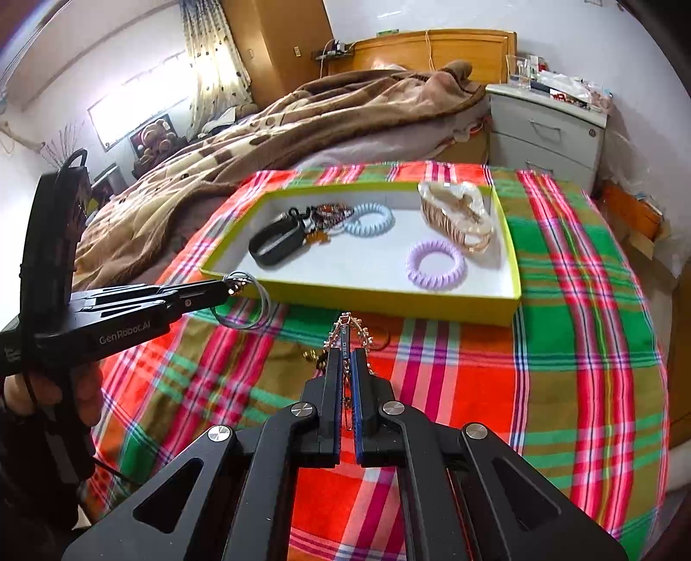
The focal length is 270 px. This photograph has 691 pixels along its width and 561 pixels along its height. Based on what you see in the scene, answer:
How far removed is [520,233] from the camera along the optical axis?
226 mm

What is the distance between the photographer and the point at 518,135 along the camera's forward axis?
23.33 inches

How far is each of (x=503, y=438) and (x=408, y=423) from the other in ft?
0.346

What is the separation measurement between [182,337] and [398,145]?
0.608 metres

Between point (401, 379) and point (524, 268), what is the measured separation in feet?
0.494

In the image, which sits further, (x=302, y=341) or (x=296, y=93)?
(x=296, y=93)

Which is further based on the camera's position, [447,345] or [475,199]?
[475,199]

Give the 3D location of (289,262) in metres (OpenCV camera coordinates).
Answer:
(-0.054, -0.028, 0.261)

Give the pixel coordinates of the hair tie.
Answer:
(257, 308)

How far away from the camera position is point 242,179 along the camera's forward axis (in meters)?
0.528

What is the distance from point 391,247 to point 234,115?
242.2 centimetres

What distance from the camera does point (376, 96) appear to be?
34.92 inches

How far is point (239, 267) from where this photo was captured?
27.8 centimetres

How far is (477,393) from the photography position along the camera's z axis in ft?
0.475

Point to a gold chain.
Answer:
[364, 335]

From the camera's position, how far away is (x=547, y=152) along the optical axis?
1.786 ft

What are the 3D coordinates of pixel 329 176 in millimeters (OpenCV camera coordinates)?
(-22, -174, 381)

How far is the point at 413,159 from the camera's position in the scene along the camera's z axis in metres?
0.624

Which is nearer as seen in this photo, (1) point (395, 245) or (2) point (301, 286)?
(2) point (301, 286)
